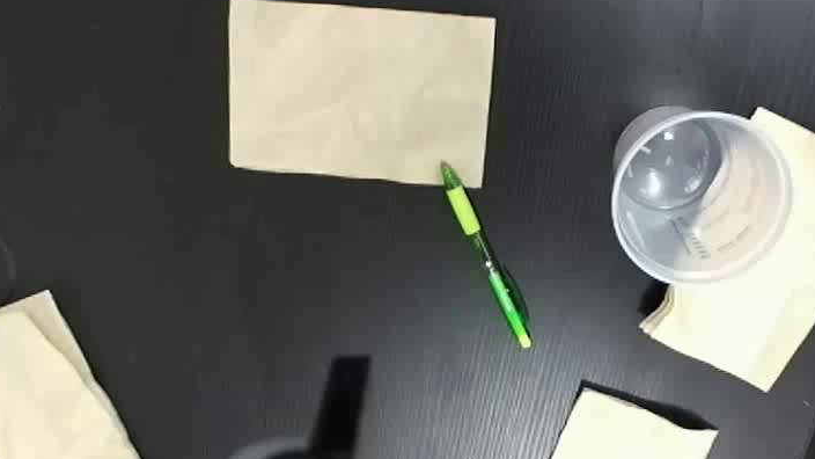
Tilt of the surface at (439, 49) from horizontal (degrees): 1
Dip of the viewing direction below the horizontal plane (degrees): 73
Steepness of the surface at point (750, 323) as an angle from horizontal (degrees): 4
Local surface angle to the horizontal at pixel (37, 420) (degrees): 2
